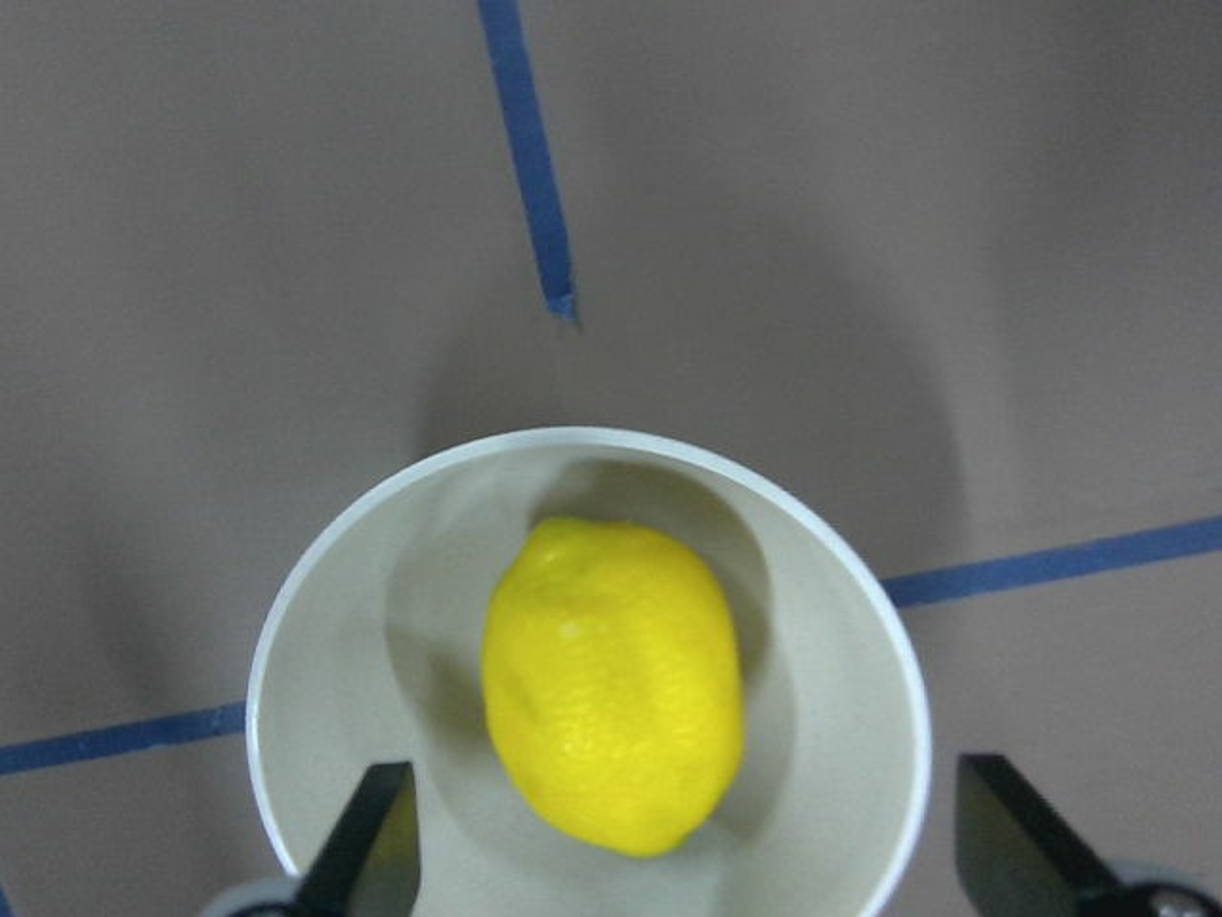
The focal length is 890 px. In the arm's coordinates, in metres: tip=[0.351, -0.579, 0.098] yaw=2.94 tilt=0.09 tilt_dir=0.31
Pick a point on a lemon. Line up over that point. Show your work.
Lemon: at (613, 688)
Where the gripper would land: (681, 683)
Error right in the image ~ -0.015 m
Error up in the image ~ 0.000 m
Image right, in the arm's axes = (cos(yaw), sin(yaw)) = (cos(2.94), sin(2.94)) = (-0.980, 0.200)
Image up, in the arm's axes = (-sin(yaw), cos(yaw)) = (-0.200, -0.980)
Move = error right * image right + error up * image up = -0.015 * (-0.980, 0.200) + 0.000 * (-0.200, -0.980) = (0.015, -0.003) m
Goal = tip + move = (0.351, -0.579) + (0.015, -0.003) = (0.366, -0.582) m
Length of the move = sqrt(0.015**2 + (-0.003)**2) = 0.015 m
Already lined up (within 0.02 m)? 0.015 < 0.02, so yes
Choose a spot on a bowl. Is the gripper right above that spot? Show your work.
Bowl: at (367, 658)
Where the gripper would land: (681, 683)
Error right in the image ~ -0.082 m
Error up in the image ~ -0.004 m
Image right, in the arm's axes = (cos(yaw), sin(yaw)) = (cos(2.94), sin(2.94)) = (-0.980, 0.200)
Image up, in the arm's axes = (-sin(yaw), cos(yaw)) = (-0.200, -0.980)
Move = error right * image right + error up * image up = -0.082 * (-0.980, 0.200) + (-0.004) * (-0.200, -0.980) = (0.081, -0.012) m
Goal = tip + move = (0.351, -0.579) + (0.081, -0.012) = (0.432, -0.591) m
Length of the move = sqrt(0.081**2 + (-0.012)**2) = 0.082 m
Lined up (within 0.02 m)? 0.082 >= 0.02, so no
